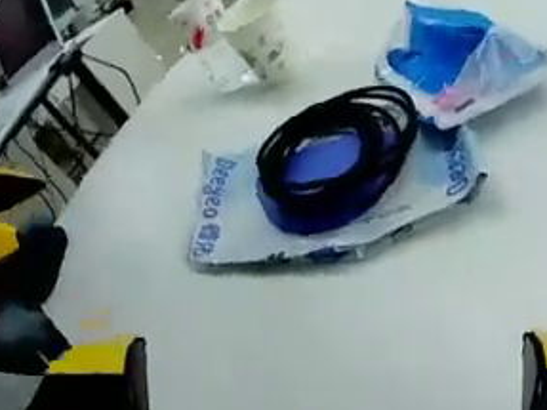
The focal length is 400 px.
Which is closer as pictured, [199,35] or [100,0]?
[199,35]

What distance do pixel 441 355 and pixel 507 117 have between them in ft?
0.516

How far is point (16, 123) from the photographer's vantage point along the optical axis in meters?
0.504

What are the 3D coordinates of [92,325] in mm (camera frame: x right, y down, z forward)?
(-162, 107, 322)

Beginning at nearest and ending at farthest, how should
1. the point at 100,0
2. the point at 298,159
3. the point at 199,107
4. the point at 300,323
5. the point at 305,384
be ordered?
1. the point at 305,384
2. the point at 300,323
3. the point at 298,159
4. the point at 199,107
5. the point at 100,0

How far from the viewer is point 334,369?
19.2 centimetres

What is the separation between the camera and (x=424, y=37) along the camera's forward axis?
0.278m

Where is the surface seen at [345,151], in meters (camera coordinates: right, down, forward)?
(0.049, -0.036, 0.270)

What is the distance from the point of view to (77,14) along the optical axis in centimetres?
488.0

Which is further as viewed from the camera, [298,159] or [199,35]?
[199,35]

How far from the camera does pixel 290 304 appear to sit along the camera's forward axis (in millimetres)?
231

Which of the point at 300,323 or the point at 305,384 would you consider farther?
the point at 300,323

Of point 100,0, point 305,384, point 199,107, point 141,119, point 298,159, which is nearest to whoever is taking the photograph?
point 305,384

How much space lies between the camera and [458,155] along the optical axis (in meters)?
0.212

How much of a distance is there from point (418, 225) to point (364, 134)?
75 millimetres

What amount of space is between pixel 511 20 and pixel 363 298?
0.269 meters

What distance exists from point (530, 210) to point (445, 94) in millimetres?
88

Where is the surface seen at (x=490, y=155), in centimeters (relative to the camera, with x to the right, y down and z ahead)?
(12.9, -2.8, 21.5)

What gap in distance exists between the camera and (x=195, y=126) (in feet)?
1.424

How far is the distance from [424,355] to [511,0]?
326 mm

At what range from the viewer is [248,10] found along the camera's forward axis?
1.220ft

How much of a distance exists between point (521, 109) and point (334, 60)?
20.1 cm

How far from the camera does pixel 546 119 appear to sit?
20.5 cm
